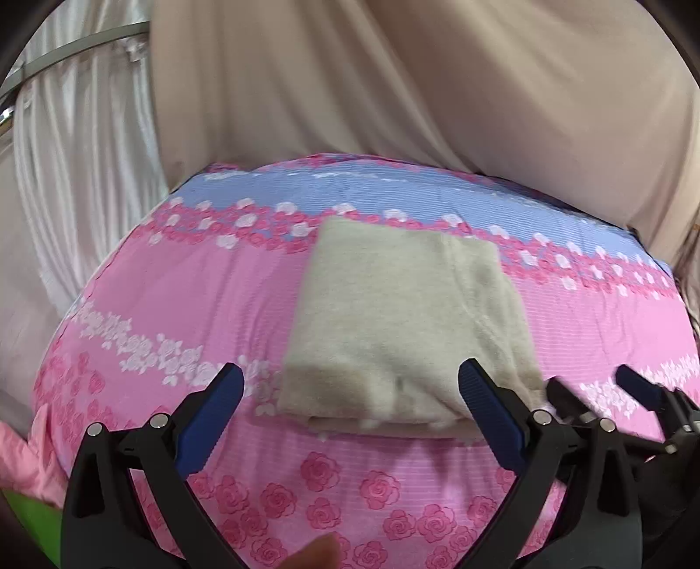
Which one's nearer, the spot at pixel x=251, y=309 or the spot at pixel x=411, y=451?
The spot at pixel x=411, y=451.
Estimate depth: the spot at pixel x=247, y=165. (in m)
0.624 metres.
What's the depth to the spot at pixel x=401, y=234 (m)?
0.320 metres.
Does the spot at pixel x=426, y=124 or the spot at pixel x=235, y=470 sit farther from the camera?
The spot at pixel x=426, y=124.
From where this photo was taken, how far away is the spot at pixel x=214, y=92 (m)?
0.435 metres.
